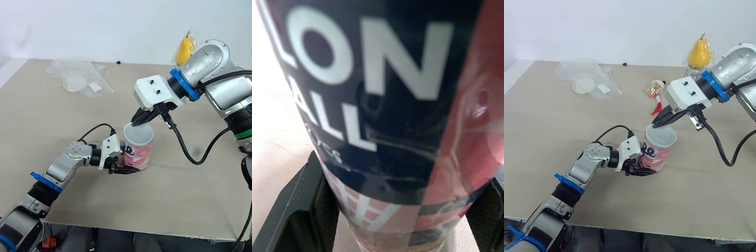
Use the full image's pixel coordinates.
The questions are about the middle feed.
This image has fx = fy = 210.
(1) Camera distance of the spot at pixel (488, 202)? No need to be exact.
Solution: 6 centimeters
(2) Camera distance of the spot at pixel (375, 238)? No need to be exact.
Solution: 7 centimeters
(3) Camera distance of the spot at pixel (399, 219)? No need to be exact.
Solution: 6 centimeters
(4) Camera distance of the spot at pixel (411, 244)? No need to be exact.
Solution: 7 centimeters
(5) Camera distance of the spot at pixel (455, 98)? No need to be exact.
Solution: 4 centimeters
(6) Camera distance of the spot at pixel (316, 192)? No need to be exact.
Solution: 6 centimeters
